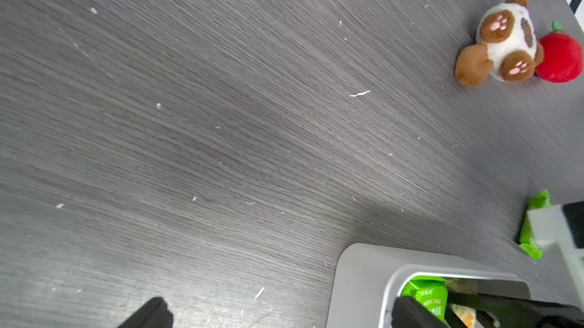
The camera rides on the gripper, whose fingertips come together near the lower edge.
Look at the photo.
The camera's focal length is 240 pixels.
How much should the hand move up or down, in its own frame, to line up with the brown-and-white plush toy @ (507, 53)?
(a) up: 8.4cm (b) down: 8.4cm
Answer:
(a) up: 8.4cm
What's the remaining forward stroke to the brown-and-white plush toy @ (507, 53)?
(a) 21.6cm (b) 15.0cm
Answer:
(a) 21.6cm
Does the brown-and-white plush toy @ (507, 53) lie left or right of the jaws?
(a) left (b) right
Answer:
(b) right
